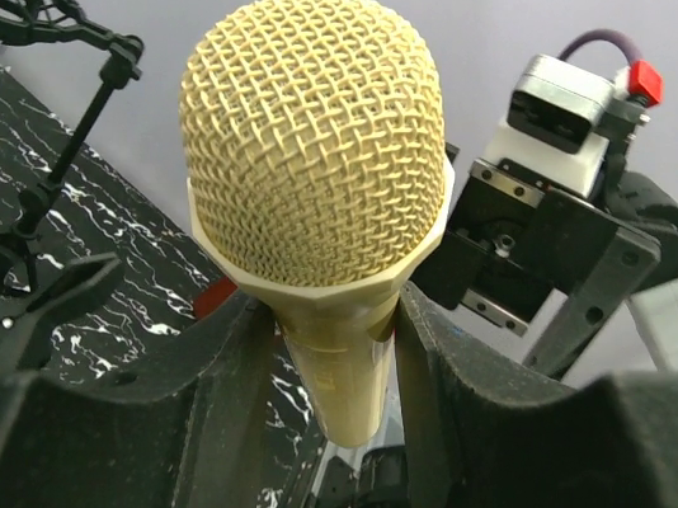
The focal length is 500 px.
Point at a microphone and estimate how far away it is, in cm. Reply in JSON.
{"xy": [320, 179], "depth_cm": 7.7}
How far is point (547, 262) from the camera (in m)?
0.273
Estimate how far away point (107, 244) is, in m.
0.639
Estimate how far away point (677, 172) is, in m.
0.604
